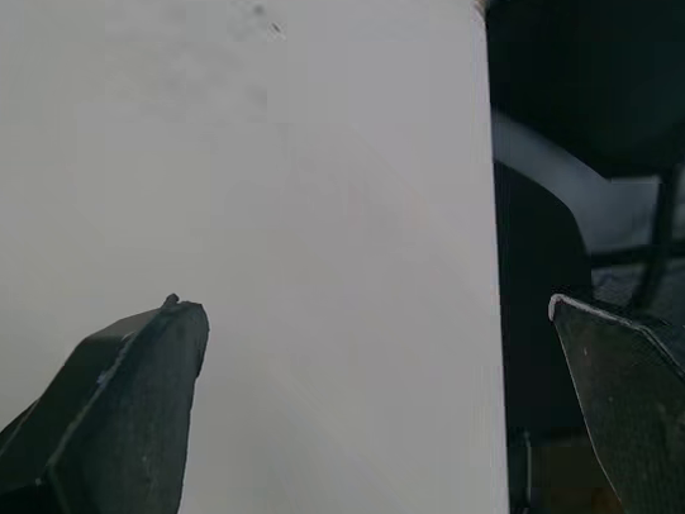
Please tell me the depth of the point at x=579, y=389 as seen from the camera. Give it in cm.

Approximately 9.1 cm

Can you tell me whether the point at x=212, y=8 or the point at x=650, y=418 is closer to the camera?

The point at x=650, y=418

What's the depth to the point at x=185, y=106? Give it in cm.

Approximately 21.0 cm

